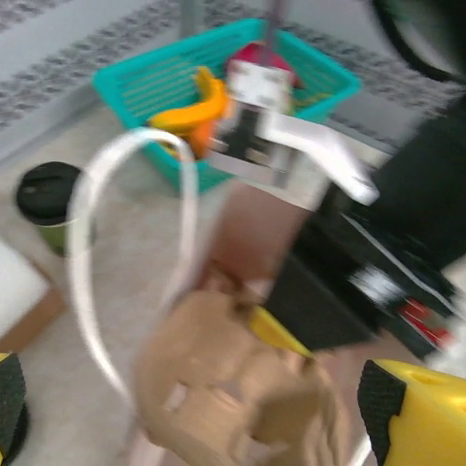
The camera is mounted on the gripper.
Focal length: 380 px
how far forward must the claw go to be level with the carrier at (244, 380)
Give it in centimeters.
Something like 9.0cm.
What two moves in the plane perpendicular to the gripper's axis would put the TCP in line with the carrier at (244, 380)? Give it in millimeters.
Move 30mm to the right and 97mm down.
